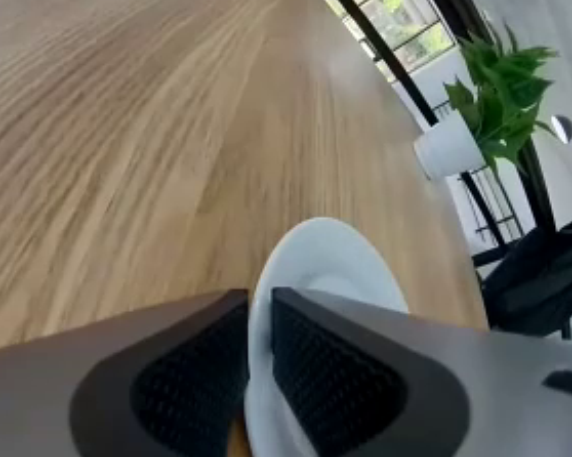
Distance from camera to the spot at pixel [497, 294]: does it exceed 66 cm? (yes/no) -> yes
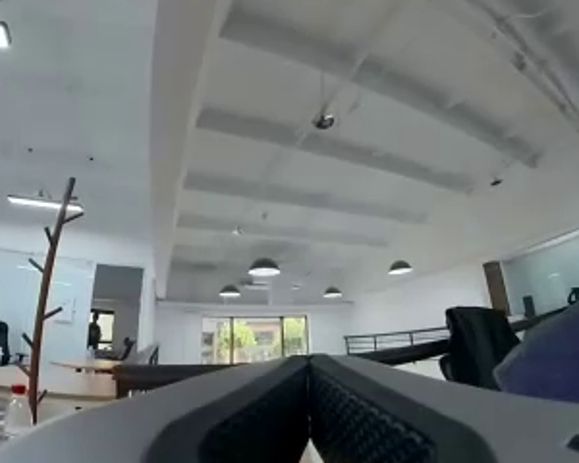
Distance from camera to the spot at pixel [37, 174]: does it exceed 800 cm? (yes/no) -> no
